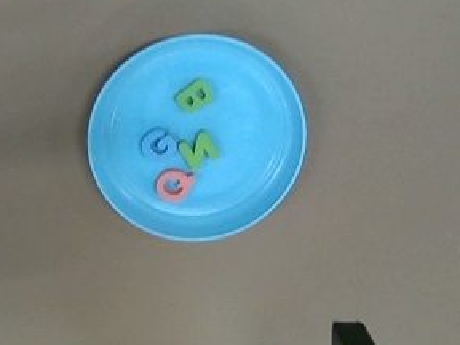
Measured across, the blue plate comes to 8 in.
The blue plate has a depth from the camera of 22 in.
